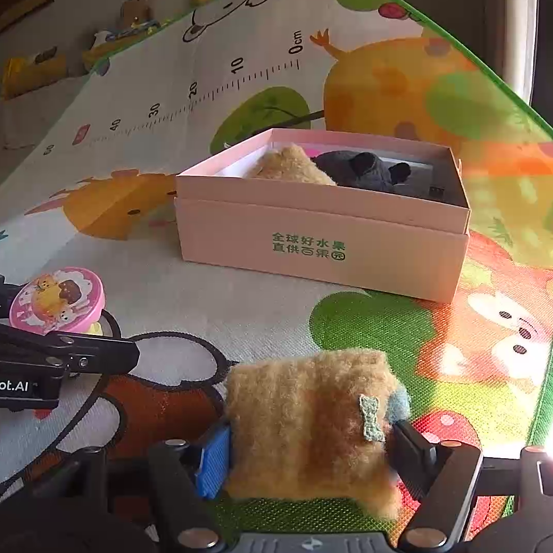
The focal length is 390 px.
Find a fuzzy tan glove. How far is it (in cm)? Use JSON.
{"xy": [308, 424], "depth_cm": 12.6}
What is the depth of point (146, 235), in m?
0.32
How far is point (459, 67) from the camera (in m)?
0.40
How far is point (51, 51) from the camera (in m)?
1.20
